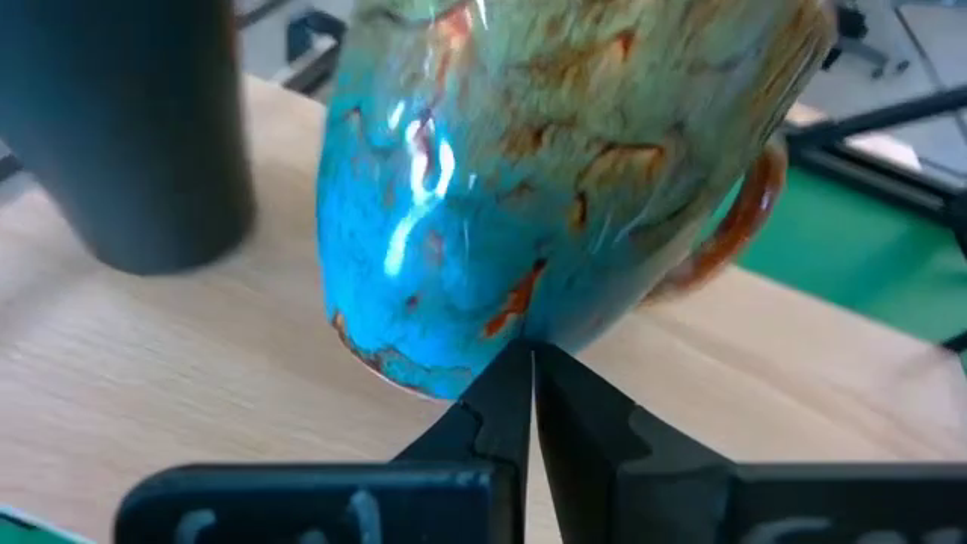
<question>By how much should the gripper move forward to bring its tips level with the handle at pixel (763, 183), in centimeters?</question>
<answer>2.1 centimeters.</answer>
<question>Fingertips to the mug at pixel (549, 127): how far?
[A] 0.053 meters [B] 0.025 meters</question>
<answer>A</answer>
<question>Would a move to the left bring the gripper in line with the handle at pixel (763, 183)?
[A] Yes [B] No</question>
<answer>B</answer>
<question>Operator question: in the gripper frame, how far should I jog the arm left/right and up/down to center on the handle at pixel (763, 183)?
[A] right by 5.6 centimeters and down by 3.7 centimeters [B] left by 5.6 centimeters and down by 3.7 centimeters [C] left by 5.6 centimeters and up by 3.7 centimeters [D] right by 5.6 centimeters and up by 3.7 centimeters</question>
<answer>D</answer>
